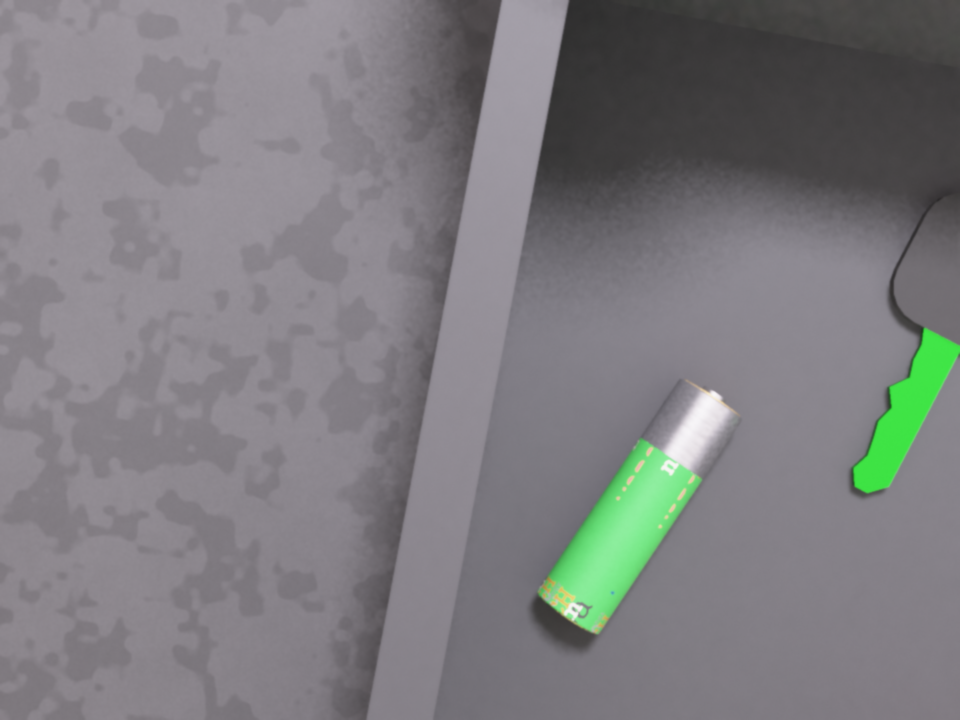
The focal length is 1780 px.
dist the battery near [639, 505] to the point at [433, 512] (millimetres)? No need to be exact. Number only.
69
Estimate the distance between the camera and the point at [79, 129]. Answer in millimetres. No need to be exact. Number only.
352
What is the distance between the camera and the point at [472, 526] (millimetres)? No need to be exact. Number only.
349
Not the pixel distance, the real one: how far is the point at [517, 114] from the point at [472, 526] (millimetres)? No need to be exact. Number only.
102
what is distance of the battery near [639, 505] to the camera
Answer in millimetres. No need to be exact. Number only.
335
